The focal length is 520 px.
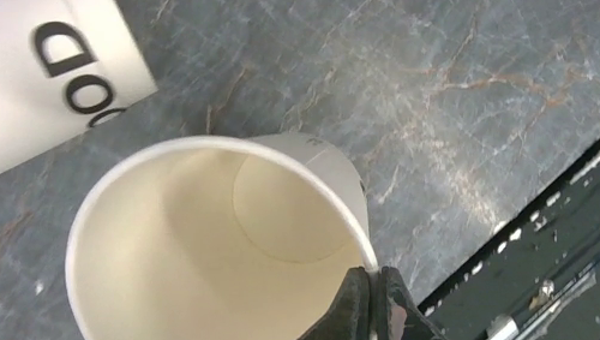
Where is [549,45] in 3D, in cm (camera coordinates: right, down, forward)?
(15.0, -7.6, 30.0)

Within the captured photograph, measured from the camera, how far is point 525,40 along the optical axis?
29.8cm

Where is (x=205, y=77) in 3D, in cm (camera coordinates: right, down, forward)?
(-4.7, -4.7, 28.5)

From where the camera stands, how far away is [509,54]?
0.298m

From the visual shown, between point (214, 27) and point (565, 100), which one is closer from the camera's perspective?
point (214, 27)

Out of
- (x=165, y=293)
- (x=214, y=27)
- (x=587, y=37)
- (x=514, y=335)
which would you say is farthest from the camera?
(x=514, y=335)

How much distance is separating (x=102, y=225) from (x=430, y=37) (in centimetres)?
21.0

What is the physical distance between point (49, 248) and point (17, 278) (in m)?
0.023

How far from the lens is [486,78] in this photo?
0.981 ft

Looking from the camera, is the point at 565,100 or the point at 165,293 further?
the point at 565,100

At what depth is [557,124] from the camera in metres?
0.308

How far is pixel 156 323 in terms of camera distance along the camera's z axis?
17.0 cm

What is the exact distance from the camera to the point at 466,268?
0.320 m

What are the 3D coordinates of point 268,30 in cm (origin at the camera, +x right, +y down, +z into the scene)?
(-1.5, -7.2, 28.4)

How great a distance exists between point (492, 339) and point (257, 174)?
215mm

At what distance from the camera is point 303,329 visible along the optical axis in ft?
0.612

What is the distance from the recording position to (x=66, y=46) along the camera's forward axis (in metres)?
0.215

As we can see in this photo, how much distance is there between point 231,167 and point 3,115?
0.278 ft

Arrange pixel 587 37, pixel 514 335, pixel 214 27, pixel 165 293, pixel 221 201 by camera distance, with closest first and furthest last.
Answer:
pixel 165 293, pixel 221 201, pixel 214 27, pixel 587 37, pixel 514 335

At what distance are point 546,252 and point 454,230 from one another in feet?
0.229

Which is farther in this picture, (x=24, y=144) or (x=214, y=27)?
(x=214, y=27)

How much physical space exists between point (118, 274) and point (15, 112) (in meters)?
0.089

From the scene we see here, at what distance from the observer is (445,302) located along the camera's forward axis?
31.9cm
